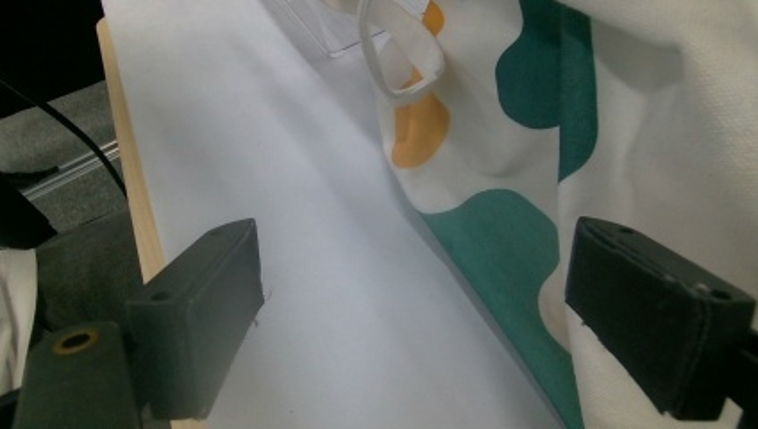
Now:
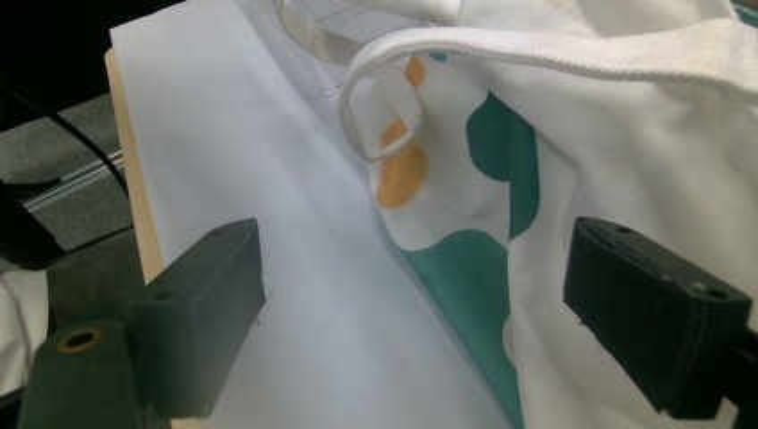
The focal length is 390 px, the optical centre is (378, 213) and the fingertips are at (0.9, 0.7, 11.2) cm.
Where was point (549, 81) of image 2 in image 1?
out of view
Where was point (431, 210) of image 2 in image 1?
[454, 168]
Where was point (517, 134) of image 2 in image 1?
[571, 53]
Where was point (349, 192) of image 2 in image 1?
[360, 155]
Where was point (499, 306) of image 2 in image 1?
[533, 270]
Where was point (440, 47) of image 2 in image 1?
out of view
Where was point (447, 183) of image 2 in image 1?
[472, 137]
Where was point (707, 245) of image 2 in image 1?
out of view
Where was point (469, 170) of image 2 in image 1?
[498, 120]
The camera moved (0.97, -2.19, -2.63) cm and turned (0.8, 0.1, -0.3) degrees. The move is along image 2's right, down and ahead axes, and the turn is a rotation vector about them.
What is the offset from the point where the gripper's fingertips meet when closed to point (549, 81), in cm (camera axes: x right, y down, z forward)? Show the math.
In image 1: out of view, so can't triangulate
Depth by eye ≈ 14.3 cm
Right of the camera = (x - centre x) * depth / focal length = (549 - 378) * 14.3 / 390 = 6.3 cm
Down from the camera = (y - centre y) * depth / focal length = (81 - 213) * 14.3 / 390 = -4.8 cm
Offset = (right, down, depth) - fingertips = (6.3, -4.8, 14.3) - (0.9, 0.7, 11.2) = (5.4, -5.5, 3.1) cm
Between the fingers? no
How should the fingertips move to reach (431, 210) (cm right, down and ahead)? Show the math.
In image 1: (454, 168)
Lens distortion: small
Without the rotation = (454, 168) rotated by (-0.8, -0.1, 0.3) degrees = (453, 174)
Shift in y = 174 - 210 = -36 px
Pixels from centre = 174 - 213 = -39 px
Depth = (focal length * move down - pixels from centre * move ahead) / shift = (390 * (-2.19) - (-39) * (-2.63)) / (-36) = (-854.1 - 102.57) / (-36) = -956.67 / (-36) = 26.6 cm
Right of the camera = (x - centre x) * depth / focal length = (431 - 378) * 26.6 / 390 = 3.6 cm
Down from the camera = (y - centre y) * depth / focal length = (210 - 213) * 26.6 / 390 = -0.2 cm
Offset = (right, down, depth) - fingertips = (3.6, -0.2, 26.6) - (0.9, 0.7, 11.2) = (2.7, -0.9, 15.4) cm
Between the fingers? no
